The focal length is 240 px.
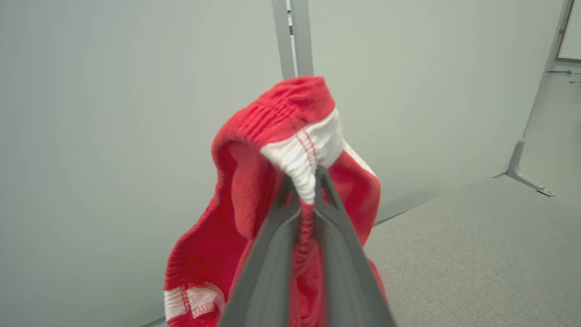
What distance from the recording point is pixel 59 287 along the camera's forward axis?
19.31 inches

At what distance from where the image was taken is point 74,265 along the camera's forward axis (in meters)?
0.48

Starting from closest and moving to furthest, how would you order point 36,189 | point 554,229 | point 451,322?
point 451,322 → point 36,189 → point 554,229

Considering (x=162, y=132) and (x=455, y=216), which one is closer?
(x=162, y=132)

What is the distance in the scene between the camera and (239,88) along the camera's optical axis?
0.43 metres

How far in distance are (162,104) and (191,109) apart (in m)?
0.04

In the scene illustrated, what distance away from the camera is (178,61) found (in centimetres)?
38.6

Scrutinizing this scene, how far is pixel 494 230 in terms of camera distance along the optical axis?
0.48 m

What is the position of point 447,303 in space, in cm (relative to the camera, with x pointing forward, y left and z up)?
(36.0, -24.2, -21.7)

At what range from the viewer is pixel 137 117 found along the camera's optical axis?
0.40 m

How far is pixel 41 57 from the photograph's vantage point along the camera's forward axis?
0.33 metres

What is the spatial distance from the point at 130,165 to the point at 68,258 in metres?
0.24

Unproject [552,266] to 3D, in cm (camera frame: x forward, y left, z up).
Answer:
(38.9, -46.2, -18.3)

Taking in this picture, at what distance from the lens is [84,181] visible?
1.359 ft

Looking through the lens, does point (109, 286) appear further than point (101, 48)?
Yes

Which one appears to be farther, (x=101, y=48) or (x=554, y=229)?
(x=554, y=229)

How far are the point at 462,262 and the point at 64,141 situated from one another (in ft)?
2.30

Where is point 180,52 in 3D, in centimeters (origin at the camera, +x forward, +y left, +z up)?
(38.1, 17.3, 17.4)

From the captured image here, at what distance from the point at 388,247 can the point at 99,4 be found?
0.62m

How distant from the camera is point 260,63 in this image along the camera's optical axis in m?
0.42

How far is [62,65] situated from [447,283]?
68.0 centimetres

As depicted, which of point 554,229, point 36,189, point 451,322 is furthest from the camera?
point 554,229

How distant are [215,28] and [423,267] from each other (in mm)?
538
